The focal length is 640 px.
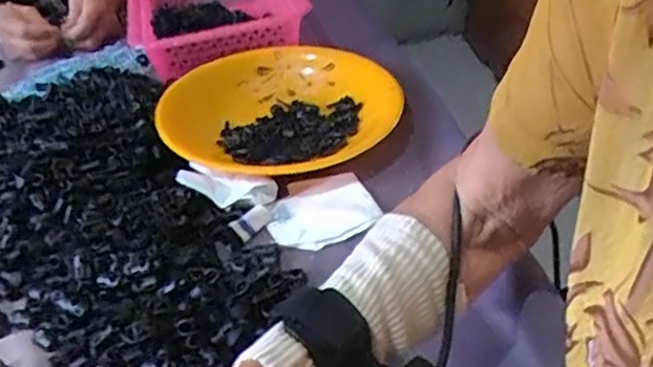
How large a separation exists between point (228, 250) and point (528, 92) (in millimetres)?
311

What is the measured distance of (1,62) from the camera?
2.937 ft

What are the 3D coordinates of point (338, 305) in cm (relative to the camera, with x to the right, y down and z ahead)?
(0.6, 6.2, 32.7)

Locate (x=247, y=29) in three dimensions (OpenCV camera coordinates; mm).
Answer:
(-93, -180, 753)

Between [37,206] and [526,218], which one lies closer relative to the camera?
[526,218]

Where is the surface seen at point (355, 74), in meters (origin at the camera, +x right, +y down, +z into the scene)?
(0.033, -0.124, 0.736)

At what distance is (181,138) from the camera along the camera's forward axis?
2.063 feet

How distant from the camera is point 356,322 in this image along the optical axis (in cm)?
32.7

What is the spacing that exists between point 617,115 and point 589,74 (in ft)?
0.08

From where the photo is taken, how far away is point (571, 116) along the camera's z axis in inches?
11.41

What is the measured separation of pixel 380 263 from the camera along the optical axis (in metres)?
0.35

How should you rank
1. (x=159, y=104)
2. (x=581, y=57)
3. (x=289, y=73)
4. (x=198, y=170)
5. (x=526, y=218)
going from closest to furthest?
(x=581, y=57) < (x=526, y=218) < (x=198, y=170) < (x=159, y=104) < (x=289, y=73)

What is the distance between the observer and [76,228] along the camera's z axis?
534 millimetres

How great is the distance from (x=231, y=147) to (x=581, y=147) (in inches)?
15.76

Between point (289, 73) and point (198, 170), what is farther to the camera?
point (289, 73)

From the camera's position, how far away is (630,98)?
0.819ft

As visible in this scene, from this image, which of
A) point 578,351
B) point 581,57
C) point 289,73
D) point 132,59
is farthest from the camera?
point 132,59

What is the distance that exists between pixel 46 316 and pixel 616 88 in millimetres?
428

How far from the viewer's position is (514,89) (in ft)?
1.02

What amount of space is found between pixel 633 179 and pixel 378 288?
135 mm

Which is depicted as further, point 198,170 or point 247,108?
point 247,108

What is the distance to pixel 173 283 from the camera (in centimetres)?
47.6

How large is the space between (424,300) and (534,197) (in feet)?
0.28
